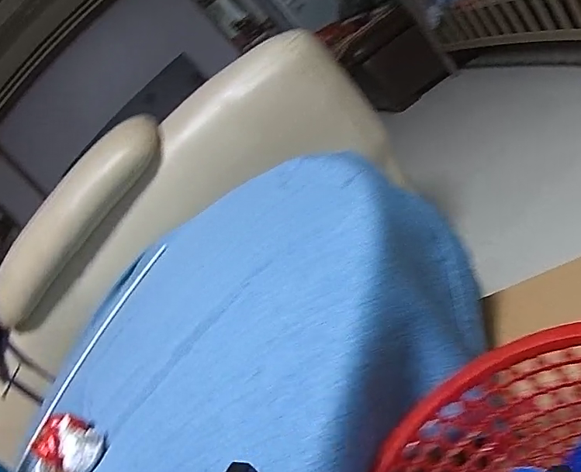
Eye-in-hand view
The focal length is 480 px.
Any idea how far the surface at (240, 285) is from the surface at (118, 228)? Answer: ~0.563 m
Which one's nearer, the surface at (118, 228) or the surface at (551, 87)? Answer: Looks like the surface at (118, 228).
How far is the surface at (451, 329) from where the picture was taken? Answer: Around 0.326 m.
